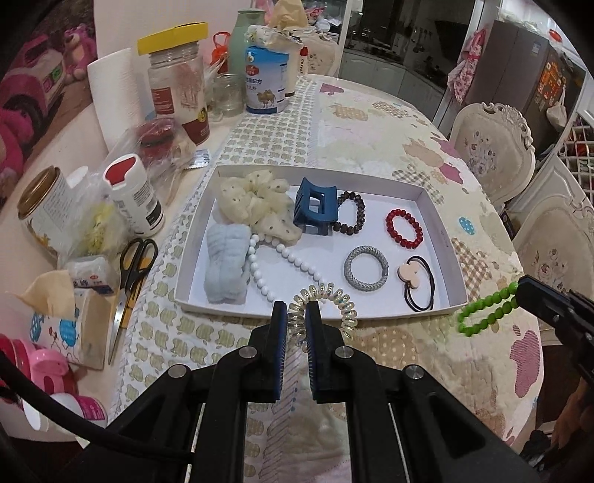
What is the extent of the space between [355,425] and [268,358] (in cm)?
4.2

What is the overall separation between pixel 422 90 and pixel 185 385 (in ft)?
10.109

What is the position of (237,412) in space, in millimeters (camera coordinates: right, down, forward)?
(-17, 47, 52)

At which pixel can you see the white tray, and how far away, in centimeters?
(437,223), 29.8 centimeters

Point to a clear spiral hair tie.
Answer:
(326, 300)

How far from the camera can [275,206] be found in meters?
0.270

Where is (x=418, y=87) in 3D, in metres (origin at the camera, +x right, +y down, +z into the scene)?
(1.492, -1.993, 1.992)

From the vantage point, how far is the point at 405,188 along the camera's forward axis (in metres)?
0.335

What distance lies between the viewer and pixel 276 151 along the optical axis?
0.389 meters

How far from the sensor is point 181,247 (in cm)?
25.8

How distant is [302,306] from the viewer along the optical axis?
5.13 inches

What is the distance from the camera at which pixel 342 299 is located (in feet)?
0.444

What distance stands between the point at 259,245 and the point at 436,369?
26.3cm

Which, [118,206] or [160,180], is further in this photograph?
[160,180]

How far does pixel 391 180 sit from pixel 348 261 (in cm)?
16.1

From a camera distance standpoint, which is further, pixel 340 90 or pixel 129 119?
pixel 340 90

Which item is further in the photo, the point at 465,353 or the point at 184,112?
the point at 184,112

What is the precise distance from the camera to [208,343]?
20.5 centimetres

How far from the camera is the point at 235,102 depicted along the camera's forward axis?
0.460 meters
